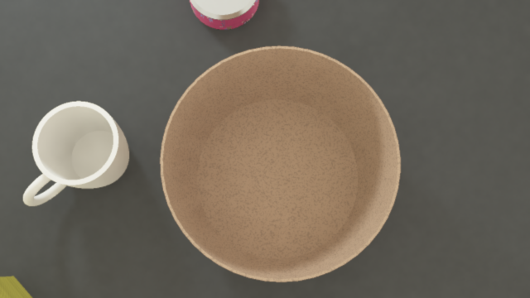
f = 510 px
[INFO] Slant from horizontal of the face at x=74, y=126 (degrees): 82 degrees
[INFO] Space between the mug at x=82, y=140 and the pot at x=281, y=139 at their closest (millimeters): 54 millimetres
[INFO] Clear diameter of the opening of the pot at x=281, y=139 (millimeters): 218 millimetres
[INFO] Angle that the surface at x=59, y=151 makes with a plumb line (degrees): 8 degrees
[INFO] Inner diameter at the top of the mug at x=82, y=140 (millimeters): 77 millimetres
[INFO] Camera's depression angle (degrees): 78 degrees
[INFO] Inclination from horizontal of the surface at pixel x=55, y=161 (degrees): 84 degrees
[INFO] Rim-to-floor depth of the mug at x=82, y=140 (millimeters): 72 millimetres
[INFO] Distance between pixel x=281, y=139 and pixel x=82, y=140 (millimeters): 231 millimetres
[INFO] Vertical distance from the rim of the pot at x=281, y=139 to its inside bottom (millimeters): 106 millimetres
